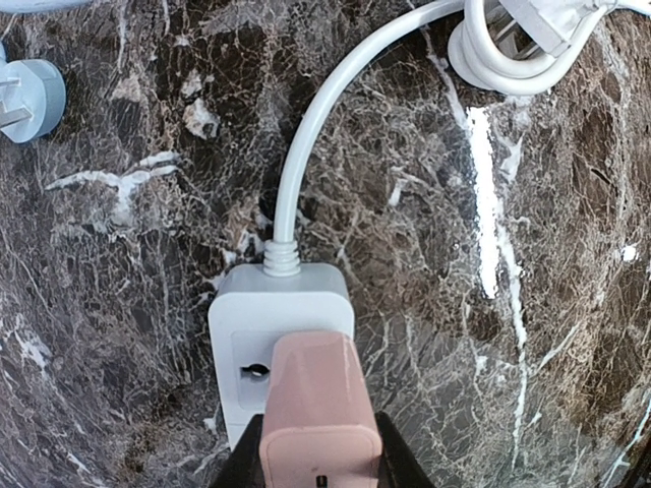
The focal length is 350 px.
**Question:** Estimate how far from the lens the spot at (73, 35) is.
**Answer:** 11.2 cm

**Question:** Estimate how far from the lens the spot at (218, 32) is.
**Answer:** 11.7 cm

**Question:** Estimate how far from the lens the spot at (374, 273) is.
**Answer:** 14.1 cm

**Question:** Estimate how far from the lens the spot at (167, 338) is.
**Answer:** 14.5 cm

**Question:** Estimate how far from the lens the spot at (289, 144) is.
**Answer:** 12.8 cm

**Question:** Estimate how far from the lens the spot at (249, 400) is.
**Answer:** 11.5 cm

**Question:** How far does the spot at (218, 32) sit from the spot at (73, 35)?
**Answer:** 7.3 cm

